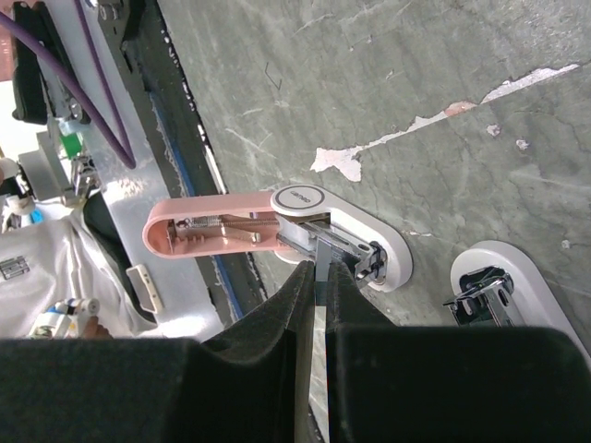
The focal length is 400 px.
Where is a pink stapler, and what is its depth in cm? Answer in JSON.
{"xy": [298, 221], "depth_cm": 16.6}
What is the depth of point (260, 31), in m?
0.178
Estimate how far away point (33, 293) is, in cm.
94.4
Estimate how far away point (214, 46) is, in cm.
21.5
